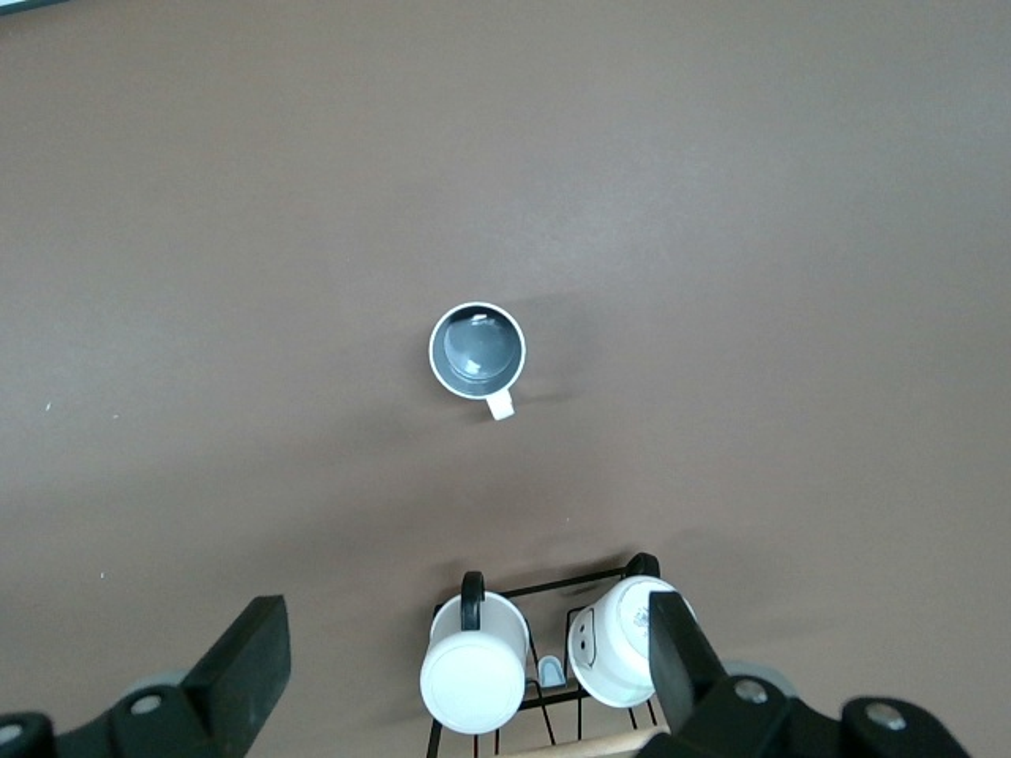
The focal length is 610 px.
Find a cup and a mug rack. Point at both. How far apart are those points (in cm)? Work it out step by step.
Cup: at (476, 346), depth ≈ 60.6 cm
Mug rack: at (643, 564), depth ≈ 59.2 cm
Gap across the image ≈ 26.8 cm
Depth gap = 60.6 - 59.2 = 1.4 cm
Total distance = √(gap across the image² + depth gap²) = √(26.8² + 1.4²) = 26.8 cm
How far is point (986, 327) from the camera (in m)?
0.609
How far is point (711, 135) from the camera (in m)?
0.584
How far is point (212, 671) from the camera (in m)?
0.116
